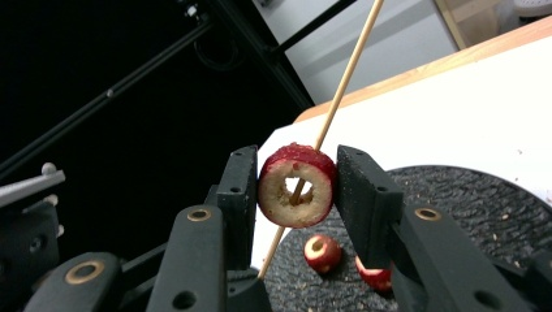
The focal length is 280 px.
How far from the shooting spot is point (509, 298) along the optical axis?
44 mm

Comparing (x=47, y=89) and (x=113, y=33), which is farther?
(x=113, y=33)

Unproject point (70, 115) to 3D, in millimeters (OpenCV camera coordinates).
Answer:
(-739, -147, 1015)

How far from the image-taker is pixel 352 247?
222 millimetres

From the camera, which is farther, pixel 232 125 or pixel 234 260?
pixel 232 125

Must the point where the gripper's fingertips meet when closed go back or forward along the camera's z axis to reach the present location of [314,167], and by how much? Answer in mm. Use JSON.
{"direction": "back", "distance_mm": 18}

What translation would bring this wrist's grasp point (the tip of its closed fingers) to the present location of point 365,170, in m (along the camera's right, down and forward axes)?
(0.018, -0.002, -0.029)

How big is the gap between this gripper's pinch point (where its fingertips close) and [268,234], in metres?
0.245

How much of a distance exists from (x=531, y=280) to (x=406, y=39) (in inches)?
59.69

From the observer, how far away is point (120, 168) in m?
1.119

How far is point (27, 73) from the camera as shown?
0.958 meters

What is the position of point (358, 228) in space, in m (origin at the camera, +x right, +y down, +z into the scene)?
(0.025, 0.022, 0.084)

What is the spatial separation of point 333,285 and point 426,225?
16.5cm

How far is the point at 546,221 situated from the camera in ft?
0.452

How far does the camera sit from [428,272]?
0.172 feet

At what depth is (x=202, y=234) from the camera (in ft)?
0.204

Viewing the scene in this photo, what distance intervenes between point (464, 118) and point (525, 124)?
0.053m

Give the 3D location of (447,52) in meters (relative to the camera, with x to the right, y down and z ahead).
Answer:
(0.790, -0.473, 1.289)

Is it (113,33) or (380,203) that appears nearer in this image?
(380,203)

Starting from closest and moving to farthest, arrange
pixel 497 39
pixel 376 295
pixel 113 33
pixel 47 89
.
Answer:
1. pixel 376 295
2. pixel 497 39
3. pixel 47 89
4. pixel 113 33

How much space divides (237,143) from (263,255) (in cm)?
116.9

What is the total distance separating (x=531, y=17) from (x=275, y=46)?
1333 millimetres

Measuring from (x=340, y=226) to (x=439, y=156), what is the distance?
0.108 meters

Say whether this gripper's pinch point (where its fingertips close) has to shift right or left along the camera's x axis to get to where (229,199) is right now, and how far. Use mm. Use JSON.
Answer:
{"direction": "left", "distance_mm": 21}

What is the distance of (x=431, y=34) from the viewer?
4.180 ft

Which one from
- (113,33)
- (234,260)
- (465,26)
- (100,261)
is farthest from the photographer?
(465,26)

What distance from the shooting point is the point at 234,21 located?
1361 millimetres
